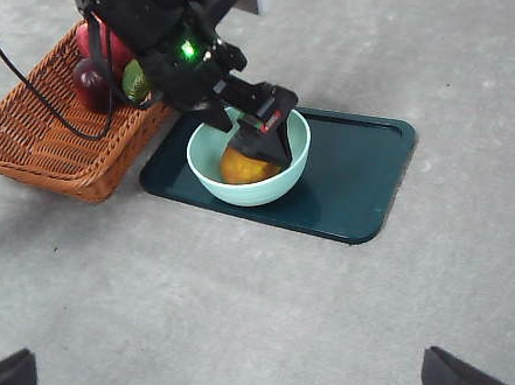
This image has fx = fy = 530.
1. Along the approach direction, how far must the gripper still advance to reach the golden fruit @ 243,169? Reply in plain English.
Ignoring sideways offset, the golden fruit @ 243,169 is ahead of the fingertips along the gripper's axis by 39.6 centimetres.
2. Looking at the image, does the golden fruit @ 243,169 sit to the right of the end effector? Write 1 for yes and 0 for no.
1
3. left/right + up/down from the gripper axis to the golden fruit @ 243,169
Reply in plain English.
Aligning the claw with the golden fruit @ 243,169 in the gripper's own frame takes 1.4 centimetres to the right and 5.0 centimetres down.
